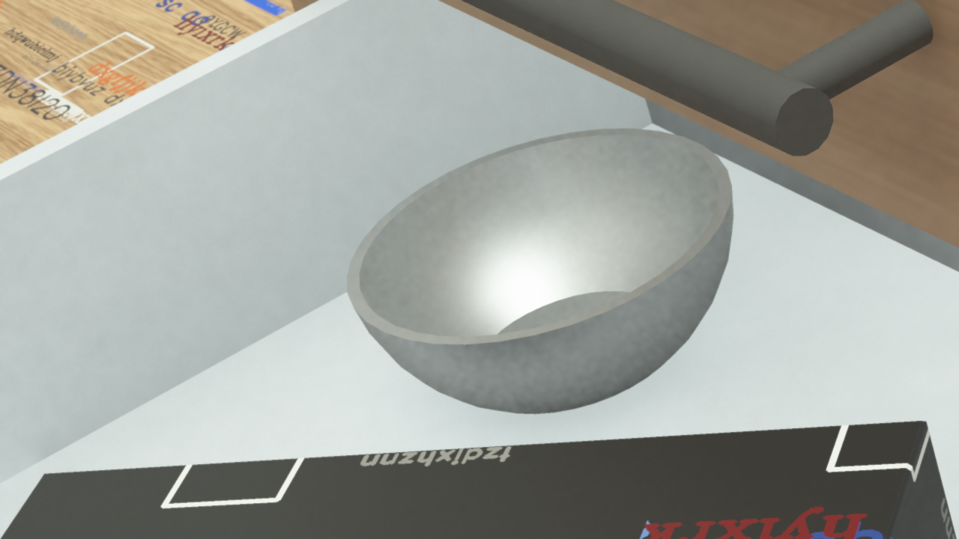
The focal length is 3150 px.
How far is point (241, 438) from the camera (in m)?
0.742
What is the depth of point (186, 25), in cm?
153.8
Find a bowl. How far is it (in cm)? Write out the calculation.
Position in the image: (548, 267)
Edges: (366, 328), (732, 223)
Apparent size = √((732 - 366)² + (328 - 223)²) = 381 px
Physical size ≈ 8.4 cm
Distance from the camera = focal length × physical size / apparent size = 3150 × 8.4 / 381 = 69.4 cm
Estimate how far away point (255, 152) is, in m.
0.764
